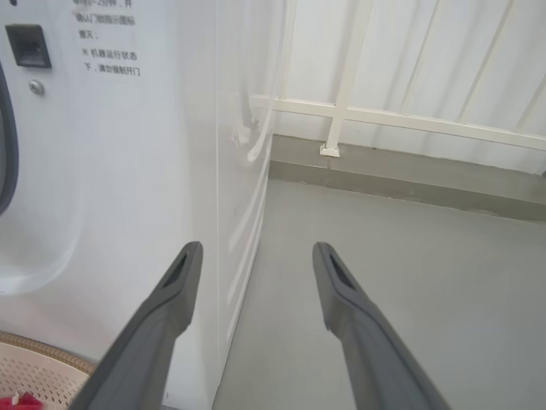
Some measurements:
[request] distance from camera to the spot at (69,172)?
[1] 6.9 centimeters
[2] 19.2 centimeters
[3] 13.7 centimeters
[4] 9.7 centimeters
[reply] 2
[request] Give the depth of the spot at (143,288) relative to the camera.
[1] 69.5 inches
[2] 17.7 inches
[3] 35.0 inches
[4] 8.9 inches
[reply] 4
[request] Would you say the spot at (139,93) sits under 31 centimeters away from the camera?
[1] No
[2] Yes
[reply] 2
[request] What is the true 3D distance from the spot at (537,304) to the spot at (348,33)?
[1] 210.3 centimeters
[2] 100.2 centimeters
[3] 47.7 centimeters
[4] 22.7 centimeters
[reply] 2
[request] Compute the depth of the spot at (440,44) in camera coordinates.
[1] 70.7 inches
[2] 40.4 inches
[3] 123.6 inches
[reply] 2
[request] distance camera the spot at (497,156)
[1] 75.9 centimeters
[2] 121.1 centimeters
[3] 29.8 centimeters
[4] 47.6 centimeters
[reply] 2
